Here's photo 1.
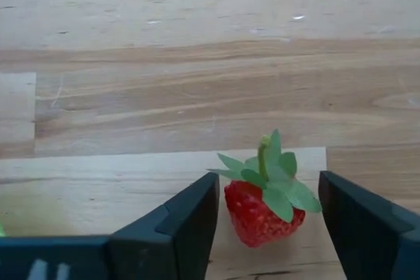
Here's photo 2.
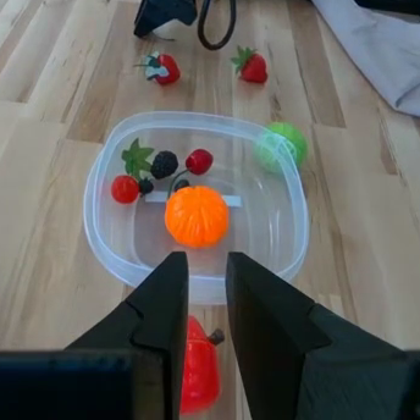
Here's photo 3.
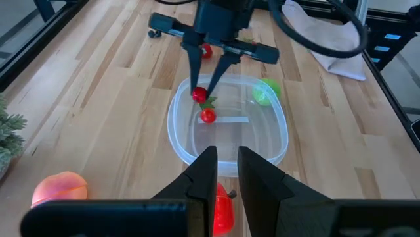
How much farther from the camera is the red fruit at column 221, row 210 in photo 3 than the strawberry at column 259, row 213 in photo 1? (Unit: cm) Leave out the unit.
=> 15.2
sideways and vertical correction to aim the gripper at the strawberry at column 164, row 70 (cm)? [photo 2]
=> left by 2.7; up by 4.6
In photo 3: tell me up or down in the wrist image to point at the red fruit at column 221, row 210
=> down
